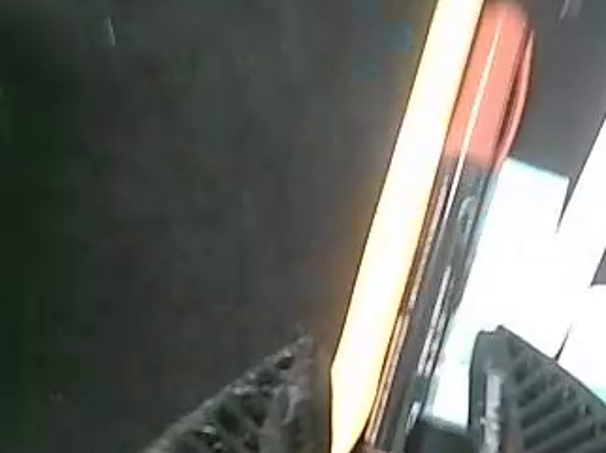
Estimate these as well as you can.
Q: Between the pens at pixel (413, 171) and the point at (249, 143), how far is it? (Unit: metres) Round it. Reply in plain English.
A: Around 0.04 m, point to point.
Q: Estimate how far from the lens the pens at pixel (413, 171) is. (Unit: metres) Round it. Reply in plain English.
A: Close to 0.19 m.
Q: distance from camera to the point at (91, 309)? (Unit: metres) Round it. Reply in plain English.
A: Roughly 0.19 m.
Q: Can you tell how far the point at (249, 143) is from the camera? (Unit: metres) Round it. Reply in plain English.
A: Depth: 0.20 m.
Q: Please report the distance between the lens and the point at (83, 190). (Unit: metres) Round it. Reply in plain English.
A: It's 0.20 m away.
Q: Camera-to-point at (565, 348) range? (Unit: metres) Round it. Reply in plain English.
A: It's about 0.19 m away.
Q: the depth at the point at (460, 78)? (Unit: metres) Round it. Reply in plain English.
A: The camera is 0.20 m from the point at (460, 78).
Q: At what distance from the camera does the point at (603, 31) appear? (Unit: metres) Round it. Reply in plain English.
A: 0.21 m or so.
